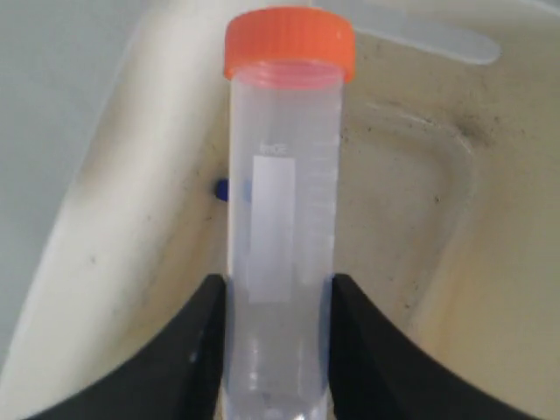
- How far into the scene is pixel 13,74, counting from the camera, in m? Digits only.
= 0.329
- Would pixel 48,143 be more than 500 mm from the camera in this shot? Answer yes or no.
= No
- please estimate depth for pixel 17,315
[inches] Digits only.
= 12.9
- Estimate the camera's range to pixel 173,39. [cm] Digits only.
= 16.4
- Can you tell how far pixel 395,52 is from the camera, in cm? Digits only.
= 19.3
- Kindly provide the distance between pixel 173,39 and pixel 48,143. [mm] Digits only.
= 206
